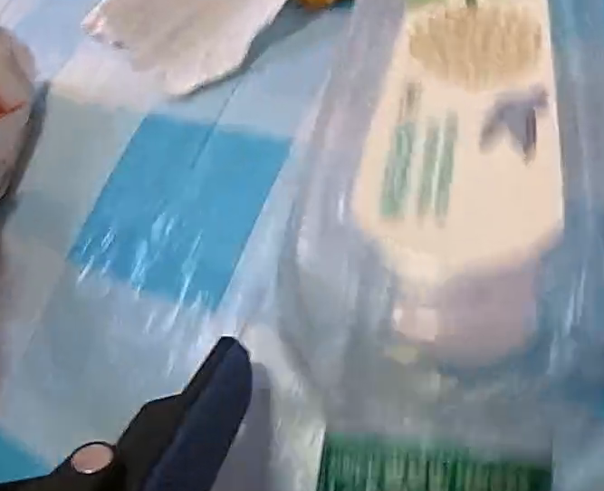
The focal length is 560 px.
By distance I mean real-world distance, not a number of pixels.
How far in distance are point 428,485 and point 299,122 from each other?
0.108 metres

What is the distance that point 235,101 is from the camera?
171 mm

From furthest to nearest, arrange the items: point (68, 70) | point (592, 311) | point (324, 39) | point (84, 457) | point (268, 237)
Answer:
1. point (68, 70)
2. point (324, 39)
3. point (268, 237)
4. point (592, 311)
5. point (84, 457)

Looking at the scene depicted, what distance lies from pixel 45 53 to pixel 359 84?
0.461 ft

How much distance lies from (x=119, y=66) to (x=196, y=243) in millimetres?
86

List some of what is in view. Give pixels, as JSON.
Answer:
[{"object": "clear plastic bottle", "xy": [461, 154]}]

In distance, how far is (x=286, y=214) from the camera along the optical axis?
0.148 metres

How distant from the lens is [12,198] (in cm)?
17.7

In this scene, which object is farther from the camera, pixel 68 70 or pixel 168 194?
pixel 68 70

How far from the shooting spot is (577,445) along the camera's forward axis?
105 millimetres

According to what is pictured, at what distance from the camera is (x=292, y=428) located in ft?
0.404

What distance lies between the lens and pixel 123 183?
0.547 ft

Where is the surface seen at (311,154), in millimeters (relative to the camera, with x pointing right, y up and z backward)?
(3, 25, -154)

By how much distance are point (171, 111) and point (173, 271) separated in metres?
0.057

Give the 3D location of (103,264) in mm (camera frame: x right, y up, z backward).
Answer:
(-58, -6, -156)

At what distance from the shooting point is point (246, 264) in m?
0.145

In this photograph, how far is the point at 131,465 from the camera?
3.06 inches

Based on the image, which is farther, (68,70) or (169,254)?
(68,70)
